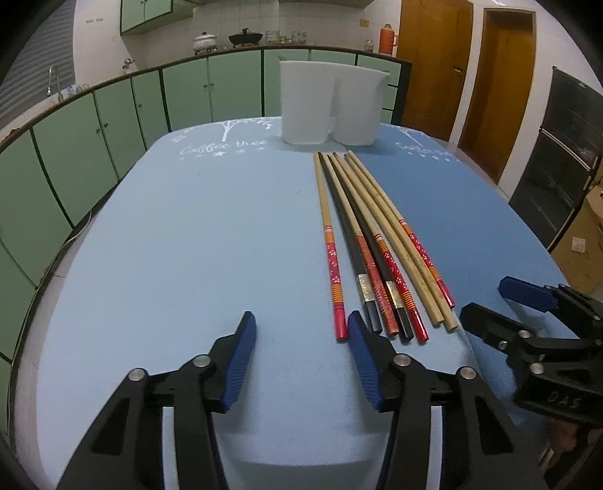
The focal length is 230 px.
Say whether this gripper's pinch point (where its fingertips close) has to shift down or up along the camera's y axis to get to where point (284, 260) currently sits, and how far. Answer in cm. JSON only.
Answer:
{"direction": "up", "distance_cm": 3.2}

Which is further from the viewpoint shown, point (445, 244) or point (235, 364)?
point (445, 244)

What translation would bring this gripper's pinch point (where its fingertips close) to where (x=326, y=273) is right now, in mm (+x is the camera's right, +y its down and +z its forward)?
(16, -23, 20)

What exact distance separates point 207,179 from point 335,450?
25.8 cm

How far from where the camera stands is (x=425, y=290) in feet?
0.45

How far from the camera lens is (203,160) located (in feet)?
0.85

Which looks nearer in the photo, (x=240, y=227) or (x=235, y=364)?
(x=235, y=364)

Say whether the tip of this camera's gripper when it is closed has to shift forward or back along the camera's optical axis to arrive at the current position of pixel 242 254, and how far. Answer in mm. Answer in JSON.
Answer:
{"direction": "forward", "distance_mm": 28}

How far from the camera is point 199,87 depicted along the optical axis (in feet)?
4.68

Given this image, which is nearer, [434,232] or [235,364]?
[235,364]

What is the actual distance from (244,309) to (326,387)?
0.06m

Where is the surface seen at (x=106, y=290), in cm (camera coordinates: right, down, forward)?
(-14.9, 2.6, 12.9)

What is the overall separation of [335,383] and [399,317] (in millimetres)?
54

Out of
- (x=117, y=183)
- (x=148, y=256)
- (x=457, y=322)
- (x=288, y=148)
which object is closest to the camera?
(x=457, y=322)

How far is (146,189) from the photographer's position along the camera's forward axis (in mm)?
218

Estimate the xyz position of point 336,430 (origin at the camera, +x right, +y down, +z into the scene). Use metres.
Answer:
(0.017, 0.083, 0.087)

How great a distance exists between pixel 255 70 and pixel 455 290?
6.523ft

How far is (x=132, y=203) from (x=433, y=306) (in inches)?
11.61

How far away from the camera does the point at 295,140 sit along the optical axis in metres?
0.29

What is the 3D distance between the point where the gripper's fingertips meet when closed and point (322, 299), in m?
0.02

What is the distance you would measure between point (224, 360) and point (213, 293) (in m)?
0.07

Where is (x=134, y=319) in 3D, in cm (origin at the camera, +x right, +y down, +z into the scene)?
(-10.9, 4.1, 11.8)

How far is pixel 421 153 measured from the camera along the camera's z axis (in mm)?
320

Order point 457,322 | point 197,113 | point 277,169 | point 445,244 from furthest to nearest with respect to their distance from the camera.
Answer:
point 197,113 → point 277,169 → point 445,244 → point 457,322

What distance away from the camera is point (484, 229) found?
19.7 cm

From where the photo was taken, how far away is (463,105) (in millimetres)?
1714

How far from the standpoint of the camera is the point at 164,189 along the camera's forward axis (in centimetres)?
21.6
